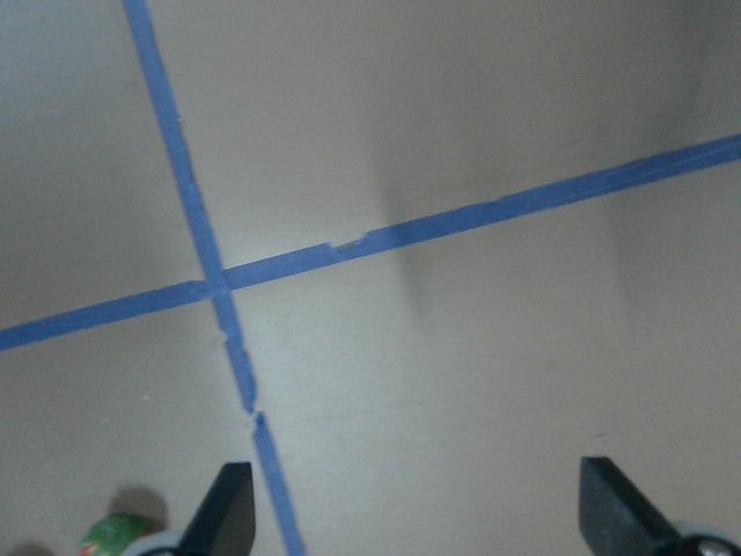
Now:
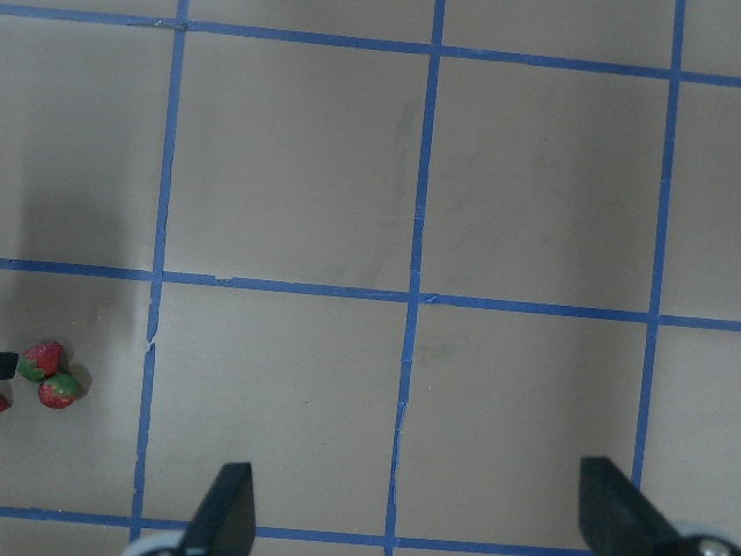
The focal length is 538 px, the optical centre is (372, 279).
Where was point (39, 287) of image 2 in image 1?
[22, 375]
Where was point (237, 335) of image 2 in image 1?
[416, 348]
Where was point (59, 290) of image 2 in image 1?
[56, 368]
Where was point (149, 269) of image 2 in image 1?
[200, 278]
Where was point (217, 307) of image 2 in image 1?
[355, 306]
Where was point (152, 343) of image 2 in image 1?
[257, 413]
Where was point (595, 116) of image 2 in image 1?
out of view
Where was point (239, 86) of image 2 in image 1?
out of view
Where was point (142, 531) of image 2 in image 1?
out of view
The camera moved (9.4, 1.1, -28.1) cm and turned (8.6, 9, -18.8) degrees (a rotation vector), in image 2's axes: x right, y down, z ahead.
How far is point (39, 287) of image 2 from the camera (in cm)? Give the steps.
Match in image 1: (22, 375)
Lens distortion: small
Without the rotation = (22, 375) rotated by (-8.6, -9, 18.8) degrees = (-152, 324)
Disparity in x = -152 − 39 = -191 px
Pixels from centre = -152 − 372 = -524 px
Depth = (focal length × move right − pixels from centre × move ahead) / disparity = (538 × 9.4 − (-524) × (-28.1)) / (-191) = (5057.2 − 14724.4) / (-191) = -9667.2 / (-191) = 50.6 cm
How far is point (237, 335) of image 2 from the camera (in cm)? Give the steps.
Match in image 1: (416, 348)
Lens distortion: small
Without the rotation = (416, 348) rotated by (-8.6, -9, 18.8) degrees = (294, 428)
Disparity in y = 428 − 335 = 93 px
Pixels from centre = 428 − 279 = 149 px
Depth = (focal length × move down − pixels from centre × move ahead) / disparity = (538 × 1.1 − 149 × (-28.1)) / 93 = (591.8 − (-4186.9)) / 93 = 4778.7 / 93 = 51.4 cm
